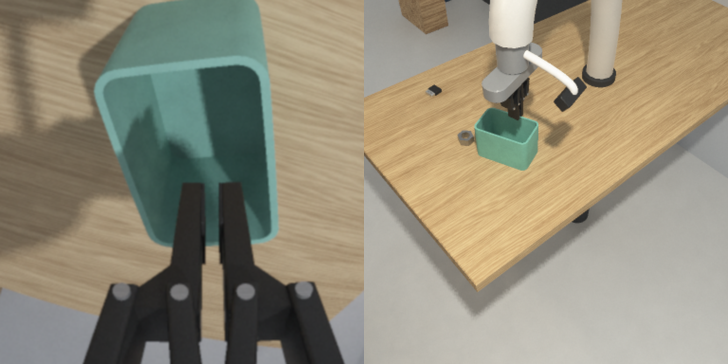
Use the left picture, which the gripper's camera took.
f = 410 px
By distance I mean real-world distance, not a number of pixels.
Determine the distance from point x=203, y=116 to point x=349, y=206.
Measured in 3D, the distance from point x=203, y=116 to point x=349, y=206 is 15.1 centimetres.
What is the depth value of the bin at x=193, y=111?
The range from the camera to the bin at x=193, y=111 is 26.7 centimetres.
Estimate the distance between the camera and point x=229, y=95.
The camera depth at point x=229, y=95 is 25.6 centimetres.
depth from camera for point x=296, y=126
Seen from the camera, point x=296, y=126 lies at a depth of 27.0 centimetres.
